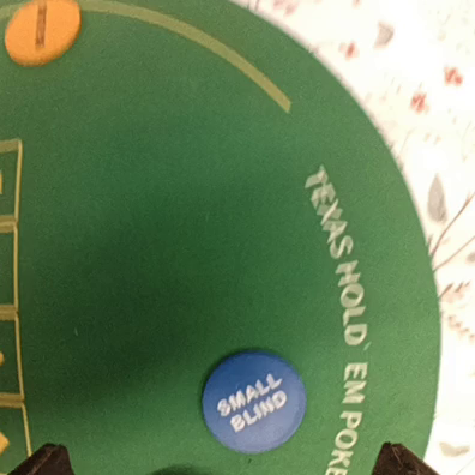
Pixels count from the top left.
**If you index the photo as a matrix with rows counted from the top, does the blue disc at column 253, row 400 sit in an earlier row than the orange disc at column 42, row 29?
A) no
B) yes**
A

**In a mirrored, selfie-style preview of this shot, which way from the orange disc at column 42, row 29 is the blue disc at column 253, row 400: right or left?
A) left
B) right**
A

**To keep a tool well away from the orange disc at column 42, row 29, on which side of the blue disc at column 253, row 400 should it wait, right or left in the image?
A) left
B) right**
B

